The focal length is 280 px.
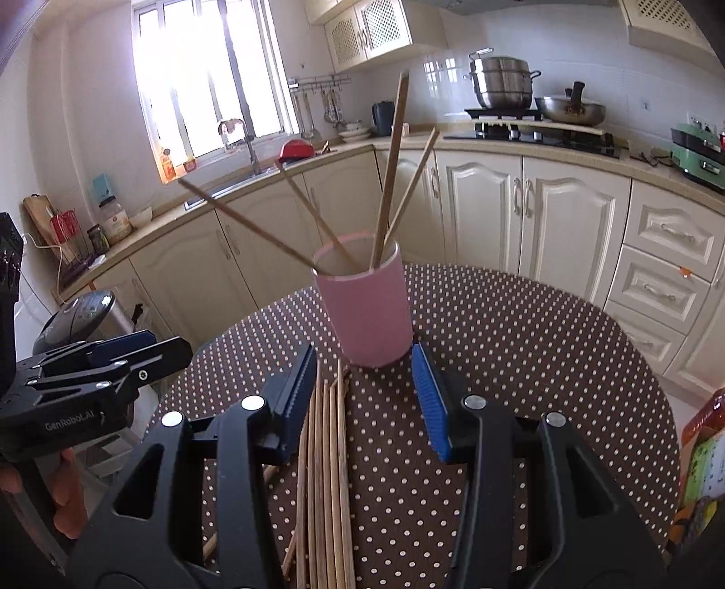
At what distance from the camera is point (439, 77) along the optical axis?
138.1cm

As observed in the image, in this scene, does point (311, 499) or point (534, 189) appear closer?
point (311, 499)

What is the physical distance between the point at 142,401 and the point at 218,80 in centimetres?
179.6

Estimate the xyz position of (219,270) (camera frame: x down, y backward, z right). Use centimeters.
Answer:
(-3.7, -109.7, -62.8)

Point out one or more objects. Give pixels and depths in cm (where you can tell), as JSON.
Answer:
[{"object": "colourful package", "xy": [702, 453]}, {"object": "pink cup", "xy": [367, 313], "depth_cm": 23.6}, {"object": "rice cooker", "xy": [76, 318]}]

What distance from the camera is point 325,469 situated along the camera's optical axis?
0.182 metres

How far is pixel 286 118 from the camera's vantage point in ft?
5.327

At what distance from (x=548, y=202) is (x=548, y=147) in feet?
0.637

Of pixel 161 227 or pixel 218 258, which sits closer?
pixel 161 227

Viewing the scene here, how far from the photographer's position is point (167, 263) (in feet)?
3.076

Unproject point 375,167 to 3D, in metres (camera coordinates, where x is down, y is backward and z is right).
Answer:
(-0.600, -1.426, 0.057)

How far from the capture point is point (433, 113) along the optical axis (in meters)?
1.584

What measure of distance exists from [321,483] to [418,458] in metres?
0.078

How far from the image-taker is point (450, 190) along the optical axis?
1141mm

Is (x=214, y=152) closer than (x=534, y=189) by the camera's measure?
No

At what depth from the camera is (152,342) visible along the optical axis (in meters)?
0.164

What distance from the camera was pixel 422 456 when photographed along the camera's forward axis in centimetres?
18.2

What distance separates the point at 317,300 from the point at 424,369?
30.4 centimetres
